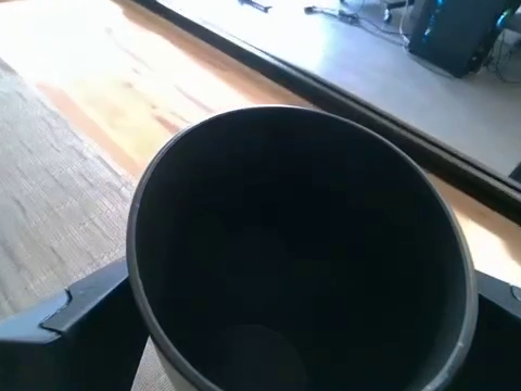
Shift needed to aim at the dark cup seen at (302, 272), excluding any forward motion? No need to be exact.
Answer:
10 millimeters right and 17 millimeters down
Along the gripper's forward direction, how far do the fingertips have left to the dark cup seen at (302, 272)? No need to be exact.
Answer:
19 millimeters
